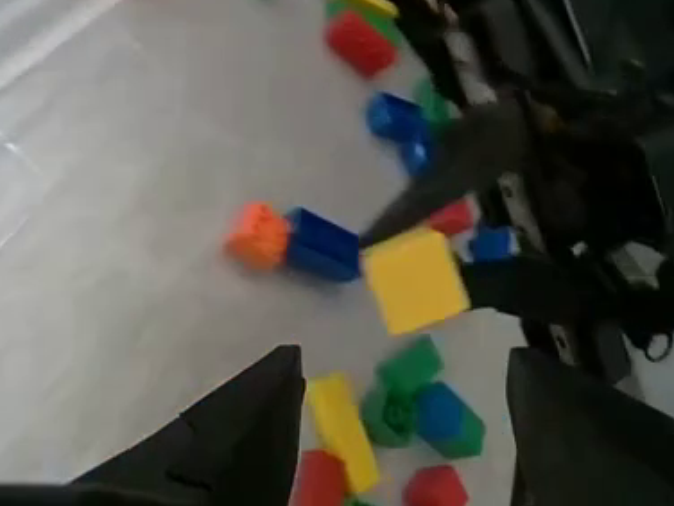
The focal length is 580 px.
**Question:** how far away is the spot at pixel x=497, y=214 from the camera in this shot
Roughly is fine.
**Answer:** 30 centimetres

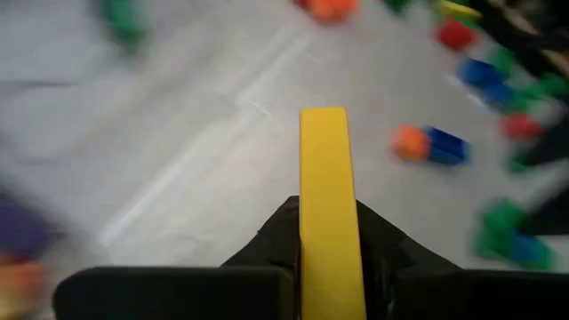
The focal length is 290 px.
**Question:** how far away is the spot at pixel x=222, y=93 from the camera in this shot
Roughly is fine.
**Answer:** 30 centimetres

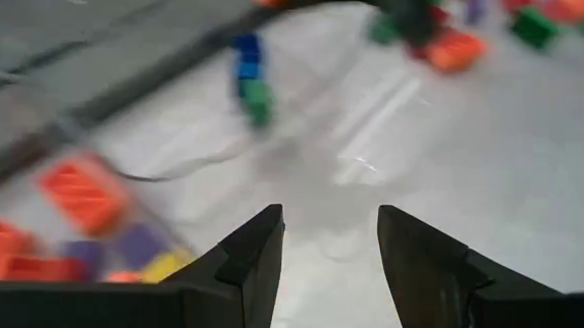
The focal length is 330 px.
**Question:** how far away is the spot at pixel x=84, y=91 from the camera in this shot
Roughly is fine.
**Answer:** 33 centimetres

